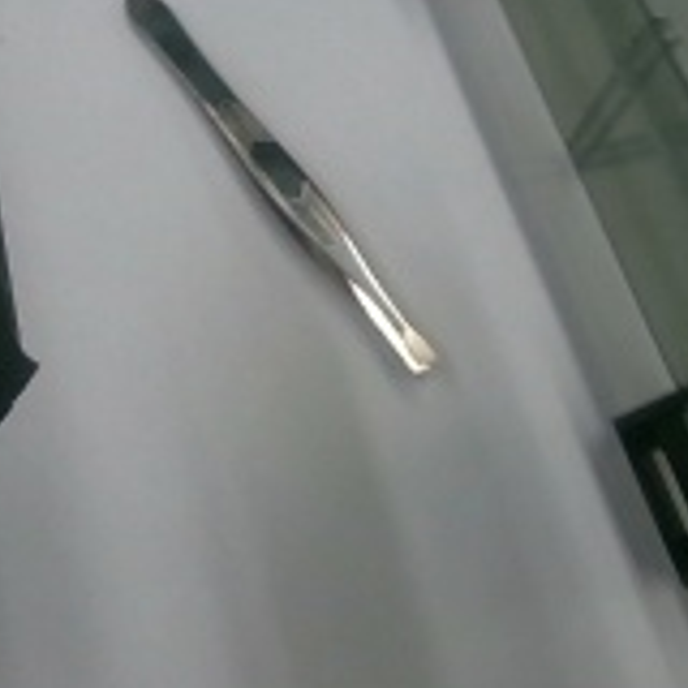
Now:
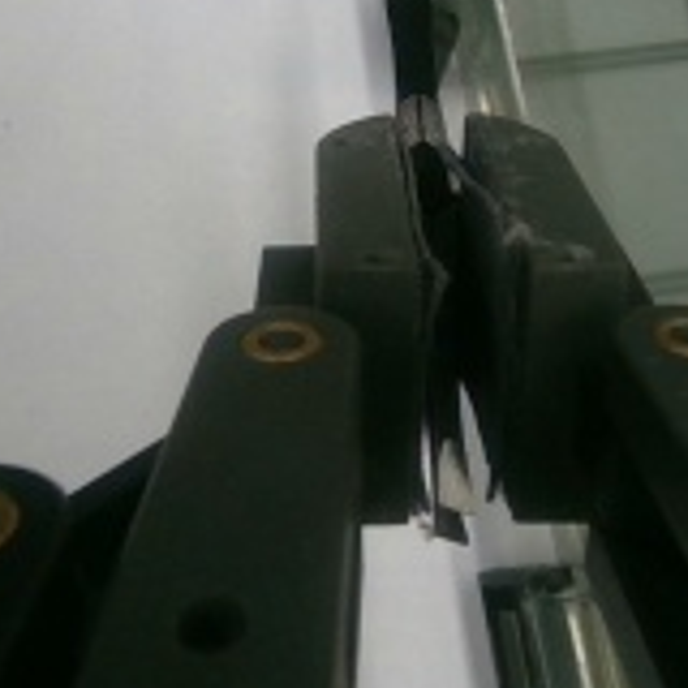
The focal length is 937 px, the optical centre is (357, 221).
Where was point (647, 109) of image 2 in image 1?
out of view
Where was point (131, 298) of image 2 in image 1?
[173, 201]
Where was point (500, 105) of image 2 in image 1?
out of view
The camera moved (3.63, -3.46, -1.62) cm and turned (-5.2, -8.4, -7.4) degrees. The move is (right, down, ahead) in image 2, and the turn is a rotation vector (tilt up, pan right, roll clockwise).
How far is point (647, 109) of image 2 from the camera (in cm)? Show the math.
Match in image 1: out of view, so can't triangulate
Depth by eye ≈ 19.0 cm
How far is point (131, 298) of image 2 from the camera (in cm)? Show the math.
Match in image 1: (173, 201)
Lens distortion: small
Without the rotation = (173, 201) rotated by (5.2, 8.4, 7.4) degrees = (321, 102)
Shift in y = 102 - 298 = -196 px
Pixels from centre = 102 - 221 = -119 px
Depth = (focal length · move down - pixels from centre · move ahead) / shift = (937 · (-3.46) - (-119) · (-1.62)) / (-196) = (-3242.02 - 192.78) / (-196) = -3434.8 / (-196) = 17.5 cm
